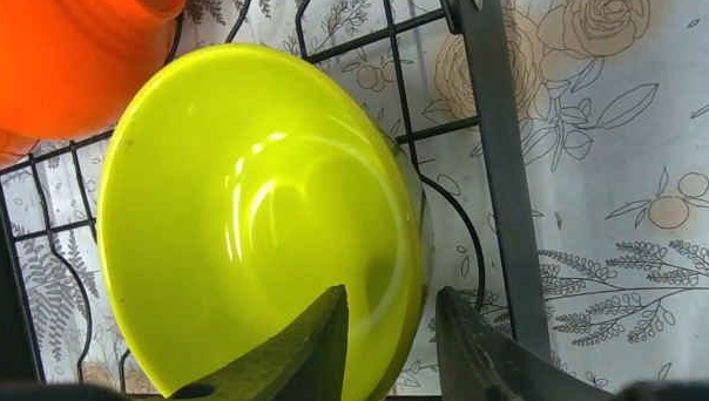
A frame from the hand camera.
Looking at this photo, is point <453, 279> farther from the camera than point <606, 212>?
Yes.
How far is point <485, 236> from me, looking through this camera?
Estimated at 7.3 inches.
the camera and point <82, 47> less than 5 inches apart?
No.
What depth would a depth sensor at the camera report for point <580, 110>?
Estimated at 6.5 inches.
Depth reading at point <38, 42>?
Roughly 6.6 inches from the viewpoint.
Along the viewing direction, how far away is point <520, 35>?
6.9 inches or so.
